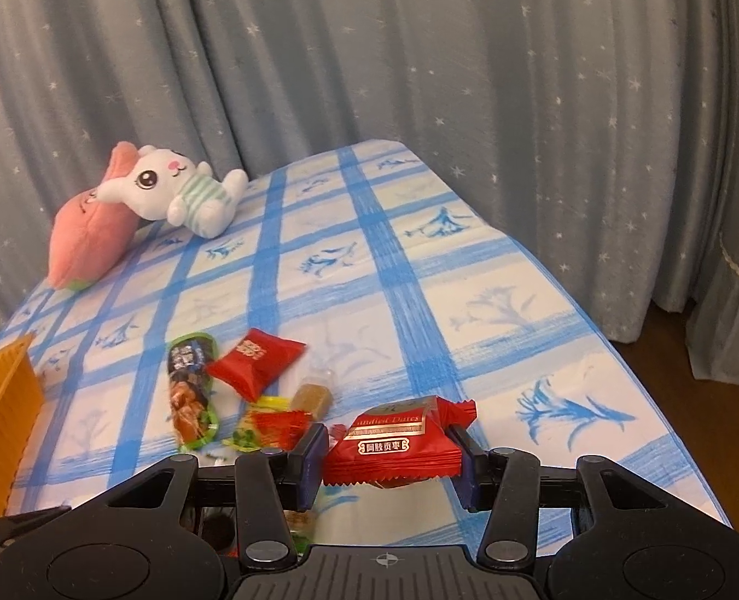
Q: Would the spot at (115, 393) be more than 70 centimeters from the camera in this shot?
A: No
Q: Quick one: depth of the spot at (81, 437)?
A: 28 centimeters
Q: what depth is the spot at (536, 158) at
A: 90 centimeters
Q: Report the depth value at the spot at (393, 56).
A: 68 centimeters
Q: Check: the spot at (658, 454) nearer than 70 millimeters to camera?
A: No
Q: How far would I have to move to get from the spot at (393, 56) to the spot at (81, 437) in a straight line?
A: 76 centimeters
